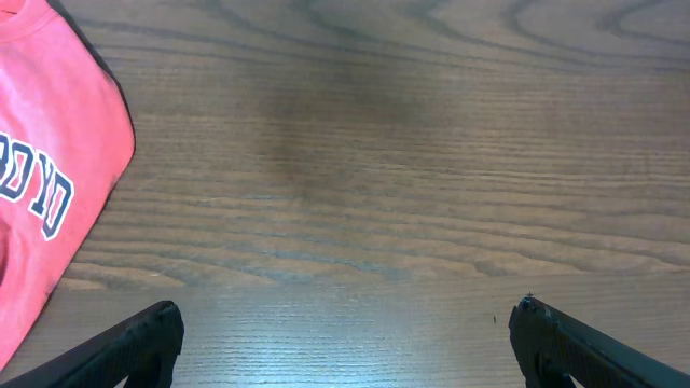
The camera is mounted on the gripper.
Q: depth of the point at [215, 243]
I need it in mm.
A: 285 mm
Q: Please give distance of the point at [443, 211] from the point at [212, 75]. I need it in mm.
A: 235 mm
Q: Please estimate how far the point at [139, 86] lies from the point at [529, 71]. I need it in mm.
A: 358 mm
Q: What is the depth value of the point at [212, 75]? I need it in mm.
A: 306 mm
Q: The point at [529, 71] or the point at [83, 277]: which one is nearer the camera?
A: the point at [83, 277]
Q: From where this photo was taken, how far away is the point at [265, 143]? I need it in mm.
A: 302 mm
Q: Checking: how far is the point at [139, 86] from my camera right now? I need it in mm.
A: 298 mm
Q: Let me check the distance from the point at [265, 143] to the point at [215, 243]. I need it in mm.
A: 93 mm
